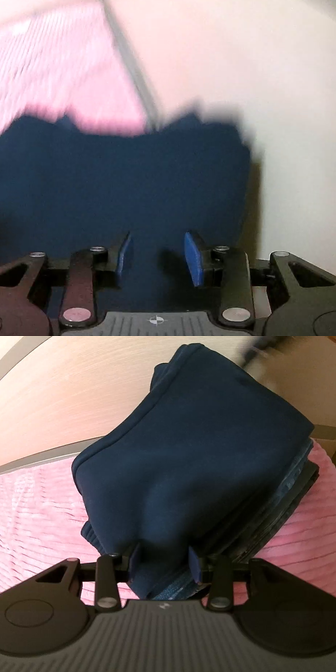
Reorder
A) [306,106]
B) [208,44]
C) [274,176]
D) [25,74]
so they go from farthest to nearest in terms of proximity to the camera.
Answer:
[25,74] → [208,44] → [274,176] → [306,106]

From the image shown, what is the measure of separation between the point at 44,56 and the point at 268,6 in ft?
2.420

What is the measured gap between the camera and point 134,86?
61.2cm

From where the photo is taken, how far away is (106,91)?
594 mm

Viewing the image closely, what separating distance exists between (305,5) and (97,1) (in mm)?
1181

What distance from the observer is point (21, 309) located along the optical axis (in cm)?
5.2

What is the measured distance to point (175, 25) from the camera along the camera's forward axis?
1.286 ft

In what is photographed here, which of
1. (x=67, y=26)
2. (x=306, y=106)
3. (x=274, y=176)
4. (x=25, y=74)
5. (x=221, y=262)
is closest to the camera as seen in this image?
(x=221, y=262)

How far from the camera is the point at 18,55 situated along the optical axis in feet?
2.431

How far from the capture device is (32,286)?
0.065 metres

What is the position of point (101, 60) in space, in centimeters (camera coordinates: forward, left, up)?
(69.0, 18.2, 29.8)

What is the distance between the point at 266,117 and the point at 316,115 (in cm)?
6.5

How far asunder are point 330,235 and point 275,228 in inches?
2.93

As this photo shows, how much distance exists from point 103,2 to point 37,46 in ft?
1.500

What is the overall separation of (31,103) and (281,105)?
563 millimetres

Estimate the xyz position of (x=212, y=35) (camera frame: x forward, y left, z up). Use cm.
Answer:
(29.3, -5.4, 15.9)

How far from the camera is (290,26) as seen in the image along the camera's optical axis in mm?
176

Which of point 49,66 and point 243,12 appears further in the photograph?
point 49,66

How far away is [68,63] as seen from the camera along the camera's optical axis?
2.238 ft

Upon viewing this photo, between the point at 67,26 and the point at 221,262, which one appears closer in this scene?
the point at 221,262

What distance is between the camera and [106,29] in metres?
0.836

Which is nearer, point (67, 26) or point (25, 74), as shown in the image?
point (25, 74)

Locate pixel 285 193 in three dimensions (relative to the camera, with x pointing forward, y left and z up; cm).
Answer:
(22.8, -10.7, -2.2)
